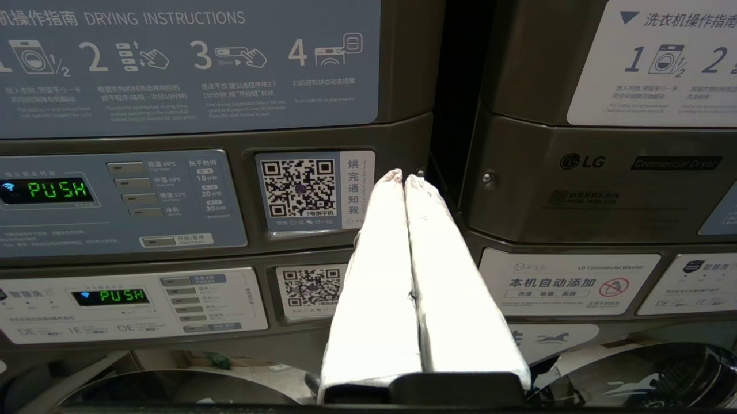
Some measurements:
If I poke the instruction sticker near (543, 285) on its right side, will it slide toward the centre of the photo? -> yes
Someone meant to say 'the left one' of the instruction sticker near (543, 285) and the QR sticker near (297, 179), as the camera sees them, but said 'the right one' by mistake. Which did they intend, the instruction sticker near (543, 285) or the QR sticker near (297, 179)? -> the QR sticker
